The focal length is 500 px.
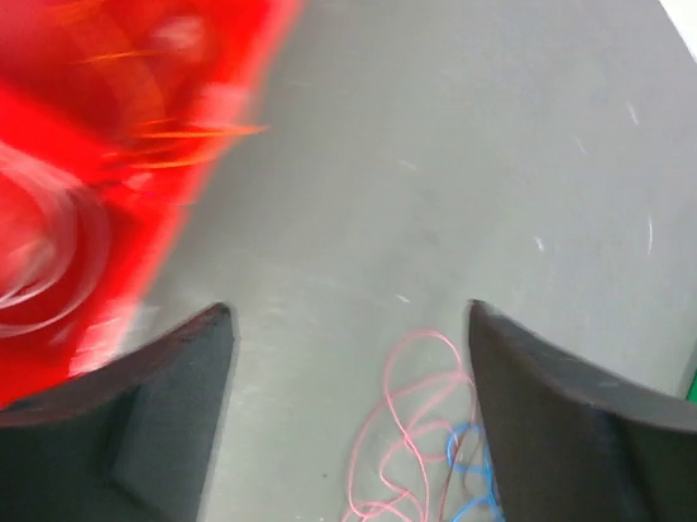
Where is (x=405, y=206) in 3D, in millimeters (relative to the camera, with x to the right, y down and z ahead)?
(45, -43, 388)

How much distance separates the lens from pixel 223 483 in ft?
1.137

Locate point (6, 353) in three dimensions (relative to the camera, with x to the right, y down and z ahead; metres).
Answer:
(-0.187, 0.050, 0.267)

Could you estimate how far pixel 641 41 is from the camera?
19.76 inches

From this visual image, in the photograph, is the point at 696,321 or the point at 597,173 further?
the point at 696,321

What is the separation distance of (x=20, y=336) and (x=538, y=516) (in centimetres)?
28.2

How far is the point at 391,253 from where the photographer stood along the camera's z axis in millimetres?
388

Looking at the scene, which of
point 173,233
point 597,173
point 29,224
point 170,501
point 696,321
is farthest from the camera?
point 696,321

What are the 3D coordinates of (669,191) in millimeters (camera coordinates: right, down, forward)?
(366, -79, 558)

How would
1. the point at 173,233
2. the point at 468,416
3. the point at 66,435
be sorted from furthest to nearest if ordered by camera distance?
the point at 468,416
the point at 173,233
the point at 66,435

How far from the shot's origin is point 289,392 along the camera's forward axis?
1.186 feet

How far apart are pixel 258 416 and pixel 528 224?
0.291 meters

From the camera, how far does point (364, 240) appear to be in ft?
1.230

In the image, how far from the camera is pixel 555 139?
0.459 meters

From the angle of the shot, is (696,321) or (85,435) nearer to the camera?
(85,435)

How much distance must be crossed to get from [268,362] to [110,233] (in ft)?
0.448

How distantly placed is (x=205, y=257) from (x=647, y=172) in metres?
0.479

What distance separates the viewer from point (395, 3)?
1.181 ft

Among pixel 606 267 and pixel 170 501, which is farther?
pixel 606 267

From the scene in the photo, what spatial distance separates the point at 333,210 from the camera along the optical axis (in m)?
0.359

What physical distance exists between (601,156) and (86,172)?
469 mm

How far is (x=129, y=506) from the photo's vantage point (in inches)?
3.20

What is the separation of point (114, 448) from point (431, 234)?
34.8cm
